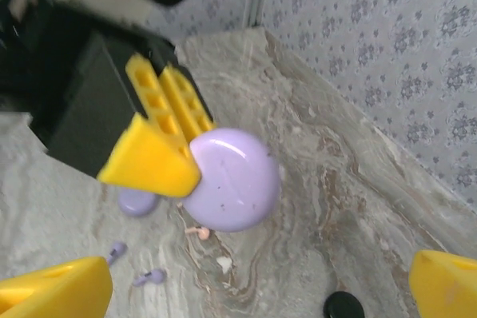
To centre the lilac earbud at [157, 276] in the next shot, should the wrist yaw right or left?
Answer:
left
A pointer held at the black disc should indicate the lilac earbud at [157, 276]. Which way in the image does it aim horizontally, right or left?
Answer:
left
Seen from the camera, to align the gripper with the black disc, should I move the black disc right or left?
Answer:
left
